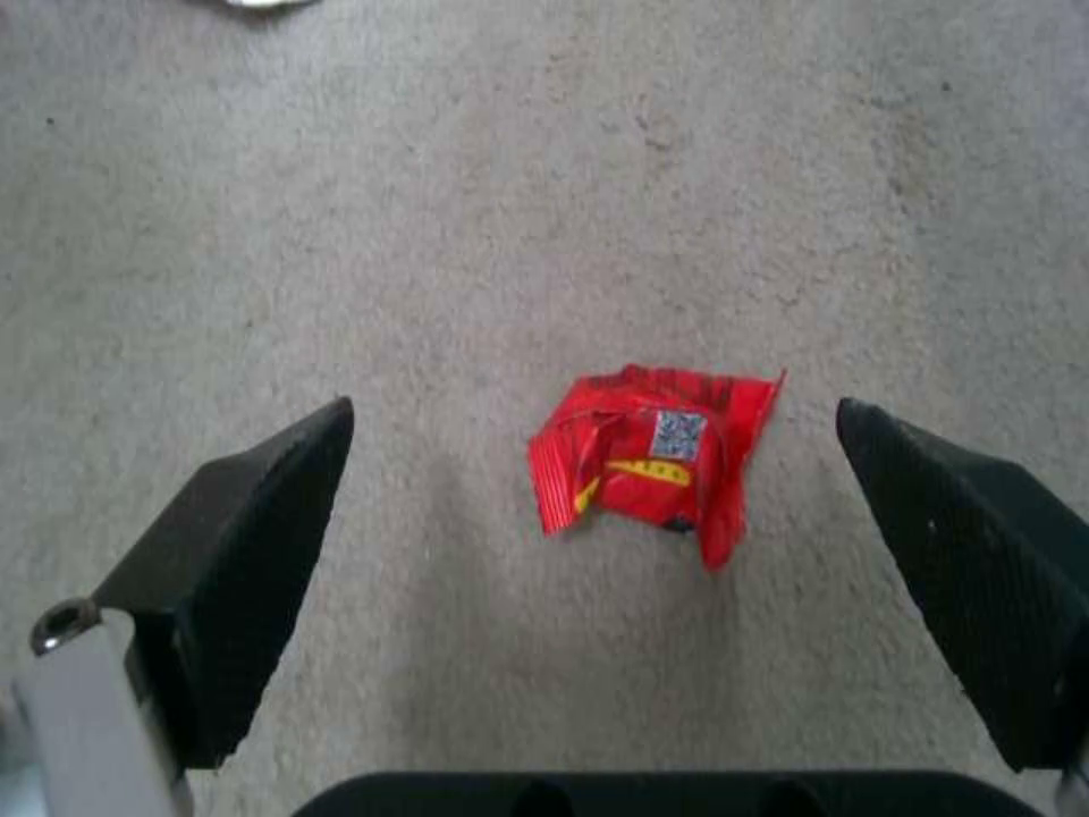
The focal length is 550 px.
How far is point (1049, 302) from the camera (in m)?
0.173
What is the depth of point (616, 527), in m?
0.151
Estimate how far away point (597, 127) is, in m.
0.184
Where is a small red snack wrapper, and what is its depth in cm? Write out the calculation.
Location: (644, 444)
Edge pixels: (543, 427), (742, 469)
Size in the image = √((742 − 543)² + (469 − 427)²) = 203 px
Physical size ≈ 5.2 cm
Depth = focal length × physical size / size in the image = 550 × 5.2 / 203 = 14.1 cm
